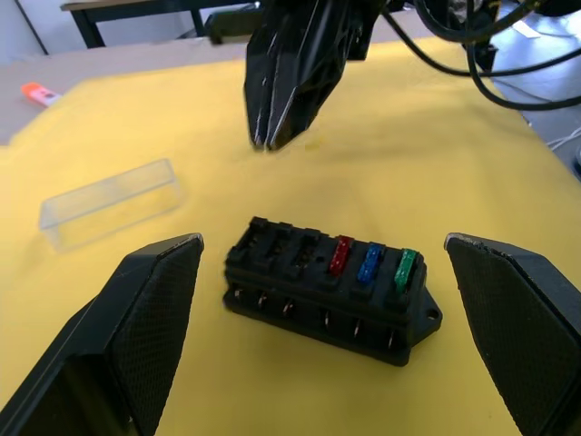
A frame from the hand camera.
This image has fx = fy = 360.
(1) Does the green fuse at pixel 402,274 appear somewhere other than left of the photo's centre?
Solution: yes
(2) Stitching this image onto the left end of a panorama, would the green fuse at pixel 402,274 sit nearer the stitch line than the far edge?
Solution: yes
